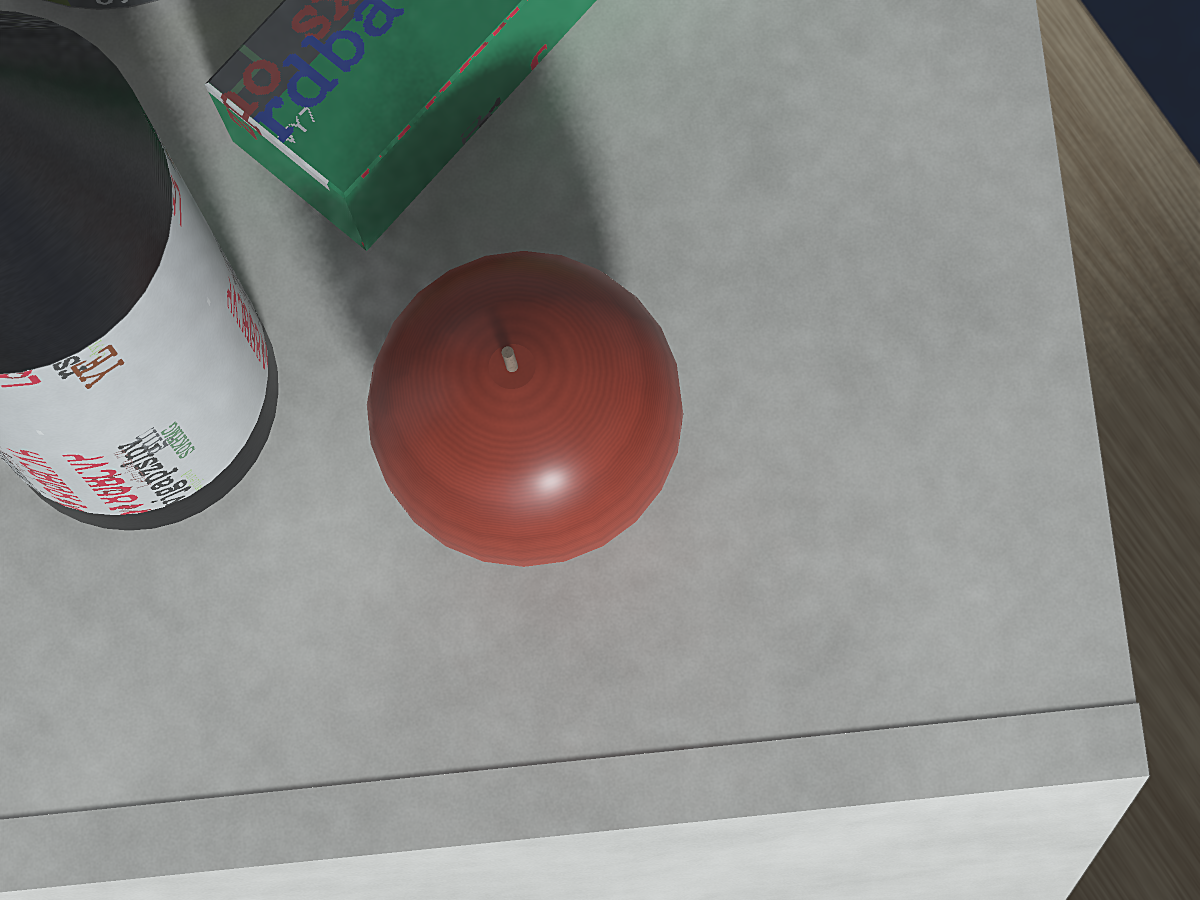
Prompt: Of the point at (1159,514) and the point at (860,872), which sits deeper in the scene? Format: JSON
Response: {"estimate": "point at (1159,514)"}

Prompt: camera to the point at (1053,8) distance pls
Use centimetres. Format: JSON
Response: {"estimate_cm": 131.7}

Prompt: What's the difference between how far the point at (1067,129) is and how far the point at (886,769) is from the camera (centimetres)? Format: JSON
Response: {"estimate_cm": 62.7}

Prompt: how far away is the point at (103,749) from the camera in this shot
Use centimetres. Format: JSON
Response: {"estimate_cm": 68.8}

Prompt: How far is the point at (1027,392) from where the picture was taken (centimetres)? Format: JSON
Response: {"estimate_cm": 69.6}

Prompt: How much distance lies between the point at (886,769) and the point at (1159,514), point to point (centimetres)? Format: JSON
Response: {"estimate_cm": 60.4}

